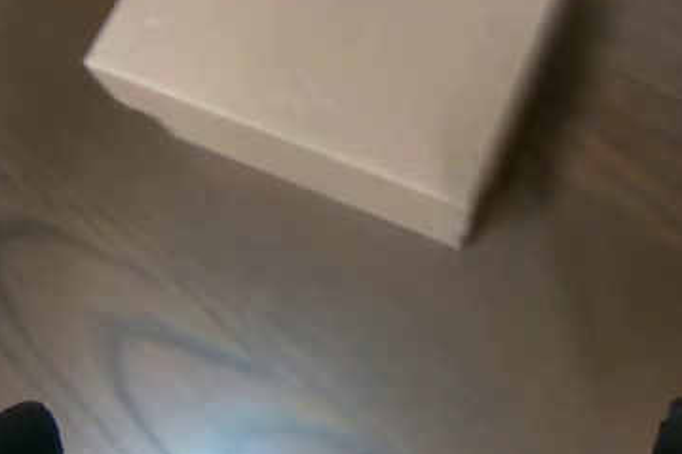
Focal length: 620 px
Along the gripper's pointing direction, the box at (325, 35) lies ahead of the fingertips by 21.3 cm.
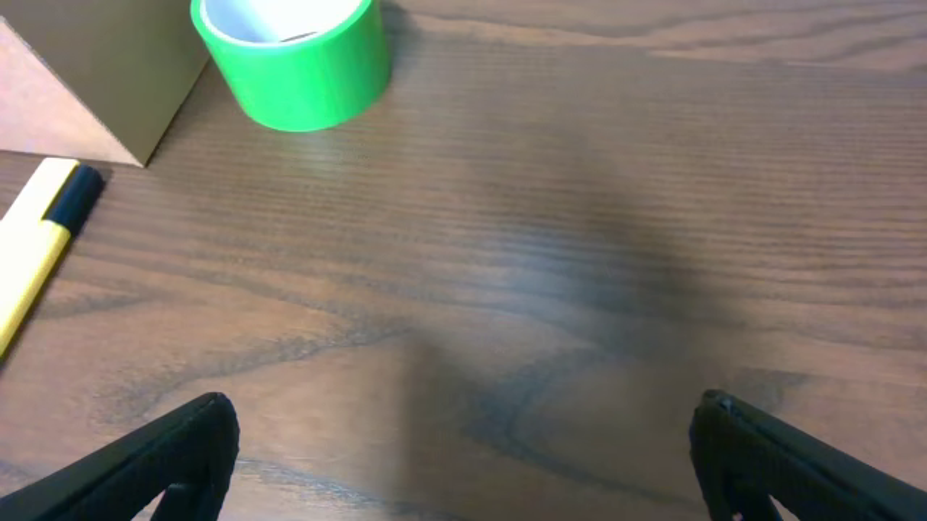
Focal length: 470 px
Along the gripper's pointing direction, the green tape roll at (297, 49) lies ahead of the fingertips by 15.3 cm.
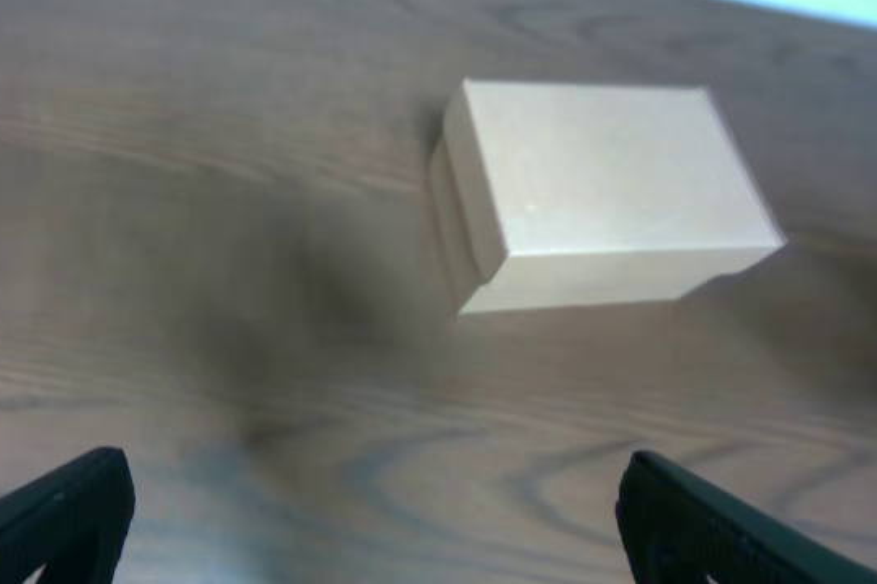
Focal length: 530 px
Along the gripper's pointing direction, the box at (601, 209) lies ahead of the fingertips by 24.2 cm.
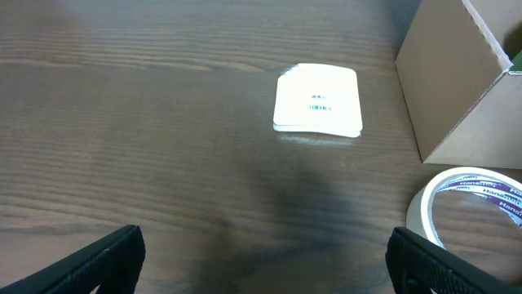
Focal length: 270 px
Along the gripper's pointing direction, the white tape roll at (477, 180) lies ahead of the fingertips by 9.1 cm.
